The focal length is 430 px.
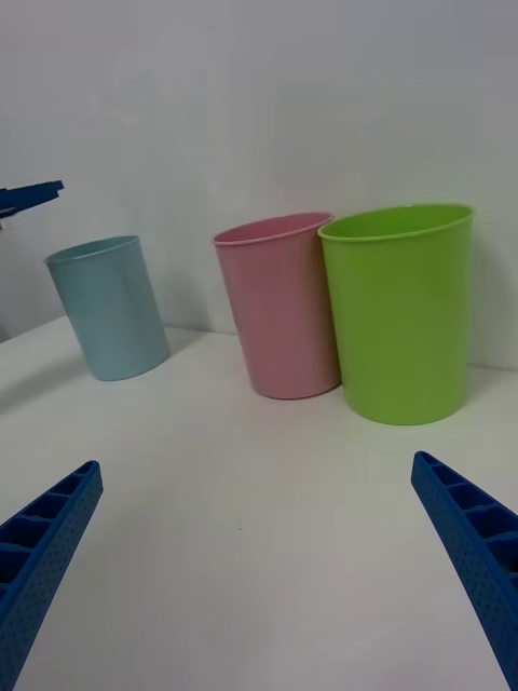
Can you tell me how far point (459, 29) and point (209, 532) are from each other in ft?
1.724

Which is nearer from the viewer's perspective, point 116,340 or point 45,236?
point 116,340

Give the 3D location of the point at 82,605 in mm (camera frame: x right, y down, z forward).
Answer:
(-138, 205, 335)

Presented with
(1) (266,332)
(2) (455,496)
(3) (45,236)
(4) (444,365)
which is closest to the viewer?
(2) (455,496)

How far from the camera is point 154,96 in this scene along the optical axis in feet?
2.150

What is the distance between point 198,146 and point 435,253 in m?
0.437

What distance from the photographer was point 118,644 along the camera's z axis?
0.303 meters

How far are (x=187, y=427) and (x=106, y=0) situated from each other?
639 mm

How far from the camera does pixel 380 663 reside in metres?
0.266

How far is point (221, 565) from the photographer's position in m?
0.348

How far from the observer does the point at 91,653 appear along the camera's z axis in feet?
0.983

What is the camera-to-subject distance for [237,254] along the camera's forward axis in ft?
1.564

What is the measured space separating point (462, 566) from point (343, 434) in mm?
367

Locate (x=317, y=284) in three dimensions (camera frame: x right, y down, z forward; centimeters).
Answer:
(7.2, -7.4, 48.8)

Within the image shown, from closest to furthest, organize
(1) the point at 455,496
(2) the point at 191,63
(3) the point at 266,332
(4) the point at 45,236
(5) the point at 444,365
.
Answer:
1. (1) the point at 455,496
2. (5) the point at 444,365
3. (3) the point at 266,332
4. (2) the point at 191,63
5. (4) the point at 45,236

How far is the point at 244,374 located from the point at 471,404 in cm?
31.6

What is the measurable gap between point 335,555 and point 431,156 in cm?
42.1

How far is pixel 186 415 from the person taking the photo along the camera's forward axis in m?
0.570

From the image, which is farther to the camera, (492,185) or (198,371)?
(198,371)

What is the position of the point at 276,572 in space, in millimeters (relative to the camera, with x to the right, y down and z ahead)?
(18, 177, 334)

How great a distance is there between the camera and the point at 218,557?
35.5cm

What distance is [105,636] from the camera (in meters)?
0.309

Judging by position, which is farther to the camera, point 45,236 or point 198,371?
point 45,236
